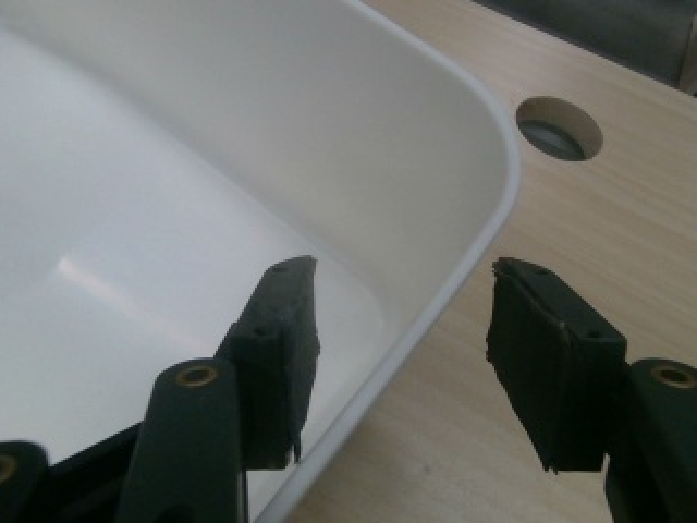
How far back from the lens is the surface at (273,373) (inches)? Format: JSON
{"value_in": 2.8}
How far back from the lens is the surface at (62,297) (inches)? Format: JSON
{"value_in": 7.3}
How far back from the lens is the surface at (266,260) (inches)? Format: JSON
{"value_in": 7.7}
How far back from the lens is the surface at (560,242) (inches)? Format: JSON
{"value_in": 8.5}
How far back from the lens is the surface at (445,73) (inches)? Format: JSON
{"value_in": 5.1}
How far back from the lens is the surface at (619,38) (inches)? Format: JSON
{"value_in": 60.3}
